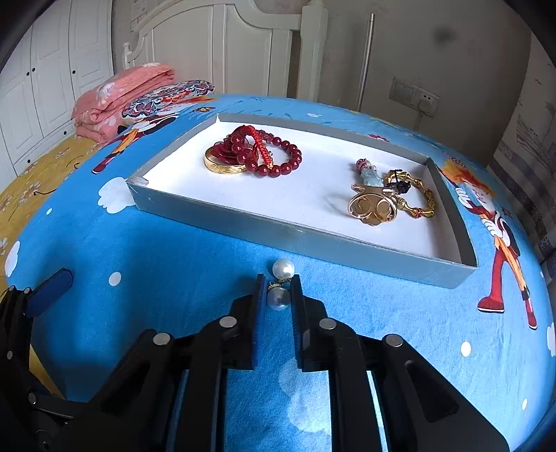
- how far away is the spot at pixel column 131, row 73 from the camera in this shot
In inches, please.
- The depth is 25.5 in.
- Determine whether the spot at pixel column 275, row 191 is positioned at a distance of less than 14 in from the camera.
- Yep
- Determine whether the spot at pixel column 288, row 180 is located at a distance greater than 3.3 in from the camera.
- Yep
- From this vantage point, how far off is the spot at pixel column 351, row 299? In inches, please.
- Looks like 5.0 in.
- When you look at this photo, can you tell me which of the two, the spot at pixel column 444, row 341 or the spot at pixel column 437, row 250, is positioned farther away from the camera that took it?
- The spot at pixel column 437, row 250 is more distant.
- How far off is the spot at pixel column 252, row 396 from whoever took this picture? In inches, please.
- 3.4 in or so.
